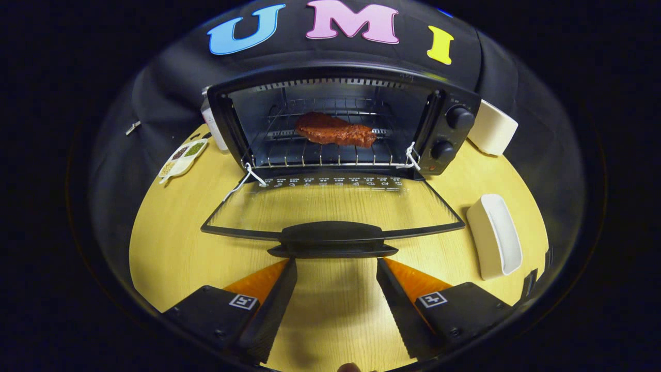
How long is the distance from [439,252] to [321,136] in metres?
0.23

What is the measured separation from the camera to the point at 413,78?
0.387ft

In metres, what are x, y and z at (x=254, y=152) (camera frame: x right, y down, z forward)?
(-0.122, -0.070, 0.231)

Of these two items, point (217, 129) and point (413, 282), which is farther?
point (217, 129)

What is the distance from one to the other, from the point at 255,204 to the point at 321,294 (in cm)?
16.8

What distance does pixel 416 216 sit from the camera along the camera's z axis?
0.718 ft

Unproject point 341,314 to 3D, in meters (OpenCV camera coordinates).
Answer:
(0.007, 0.154, 0.139)

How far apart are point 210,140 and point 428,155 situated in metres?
0.54

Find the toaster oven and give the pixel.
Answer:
(341,124)

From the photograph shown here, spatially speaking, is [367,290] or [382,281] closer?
[382,281]

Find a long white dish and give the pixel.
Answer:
(496, 238)

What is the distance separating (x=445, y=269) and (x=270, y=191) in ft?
0.93

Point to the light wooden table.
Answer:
[170, 238]

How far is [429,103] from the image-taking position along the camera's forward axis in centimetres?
14.8

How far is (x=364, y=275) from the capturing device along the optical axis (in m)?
0.17

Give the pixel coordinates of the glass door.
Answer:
(330, 206)

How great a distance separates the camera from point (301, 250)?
0.14 metres

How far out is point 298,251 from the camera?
0.14m

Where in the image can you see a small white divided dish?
[181, 158]

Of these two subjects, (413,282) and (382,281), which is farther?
(382,281)

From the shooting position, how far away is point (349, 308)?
0.473 feet

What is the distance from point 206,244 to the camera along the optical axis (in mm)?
187

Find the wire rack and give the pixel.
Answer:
(320, 155)
